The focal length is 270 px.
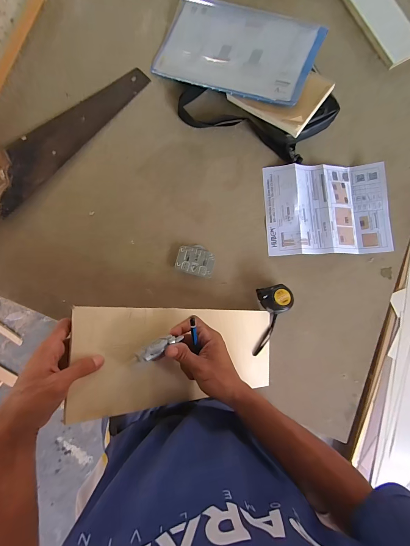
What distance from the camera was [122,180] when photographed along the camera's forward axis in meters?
0.618

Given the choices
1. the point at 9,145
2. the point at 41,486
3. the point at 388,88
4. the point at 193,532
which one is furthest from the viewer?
the point at 41,486

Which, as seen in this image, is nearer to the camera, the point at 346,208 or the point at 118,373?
the point at 118,373

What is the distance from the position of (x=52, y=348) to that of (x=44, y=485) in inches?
49.14

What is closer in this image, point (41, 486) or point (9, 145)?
point (9, 145)

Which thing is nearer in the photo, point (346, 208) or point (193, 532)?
point (193, 532)

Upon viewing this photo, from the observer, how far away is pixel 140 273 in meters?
0.588

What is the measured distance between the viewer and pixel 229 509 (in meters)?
0.250

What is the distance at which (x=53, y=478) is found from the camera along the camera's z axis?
3.889ft

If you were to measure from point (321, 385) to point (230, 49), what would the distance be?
0.772 m

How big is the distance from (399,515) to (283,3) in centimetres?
102.9

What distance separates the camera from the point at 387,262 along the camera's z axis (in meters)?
0.631

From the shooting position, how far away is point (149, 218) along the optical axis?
23.85 inches

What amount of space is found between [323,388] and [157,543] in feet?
1.446

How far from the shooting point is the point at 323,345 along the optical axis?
57.8cm

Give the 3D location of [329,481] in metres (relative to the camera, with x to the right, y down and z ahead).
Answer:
(0.162, 0.270, 0.356)

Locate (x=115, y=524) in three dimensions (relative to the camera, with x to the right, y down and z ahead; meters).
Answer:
(-0.086, 0.243, 0.265)

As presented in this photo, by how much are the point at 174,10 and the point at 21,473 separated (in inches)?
37.33

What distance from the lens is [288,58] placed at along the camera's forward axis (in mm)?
598

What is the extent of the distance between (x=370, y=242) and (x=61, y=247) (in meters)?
0.687

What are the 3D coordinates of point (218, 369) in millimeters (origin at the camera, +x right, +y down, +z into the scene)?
(19, 135, 384)

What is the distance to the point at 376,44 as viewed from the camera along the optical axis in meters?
0.704

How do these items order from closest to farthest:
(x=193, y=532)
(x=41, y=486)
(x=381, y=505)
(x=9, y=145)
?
1. (x=193, y=532)
2. (x=381, y=505)
3. (x=9, y=145)
4. (x=41, y=486)
